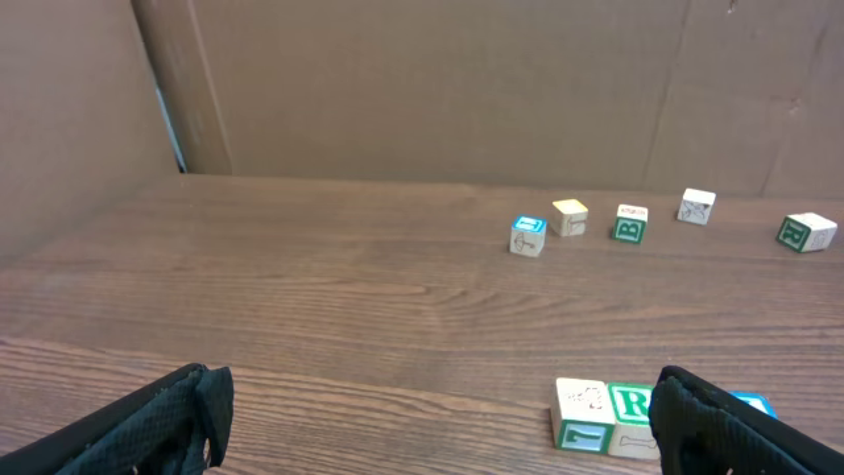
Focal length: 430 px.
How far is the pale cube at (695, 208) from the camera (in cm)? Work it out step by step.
Physical span ≈ 3.8 cm
Opposite edges: (692, 222), (700, 190)
Span in the image = √((700 − 692)² + (222 − 190)²) = 33 px
Distance = focal length × physical span ÷ span in the image = 430 × 3.8 ÷ 33 = 49.5 cm
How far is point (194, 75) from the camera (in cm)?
63.9
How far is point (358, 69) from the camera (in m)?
0.58
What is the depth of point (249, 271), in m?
0.44
